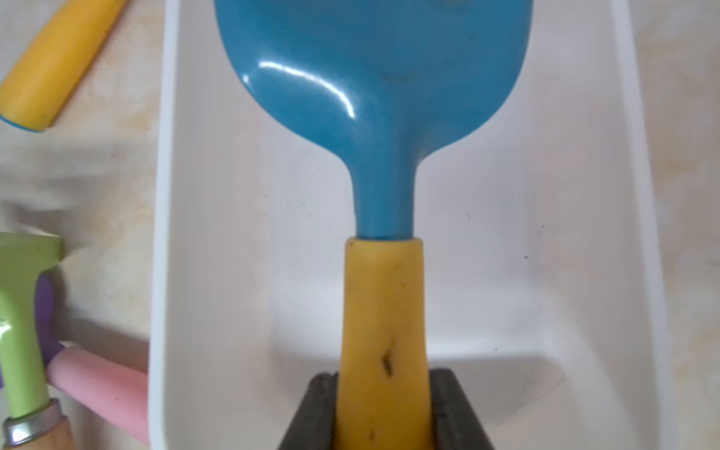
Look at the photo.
Depth difference? the white storage box @ (167, 208) vs. the blue-headed rake @ (374, 54). 0.047 m.
closer to camera: the point at (221, 240) or the point at (74, 313)? The point at (221, 240).
Tell me how far into the scene the point at (339, 131) sits, measured from the camera. 0.086 m.
How far from the point at (522, 223) is the blue-headed rake @ (374, 54)? 0.122 m.
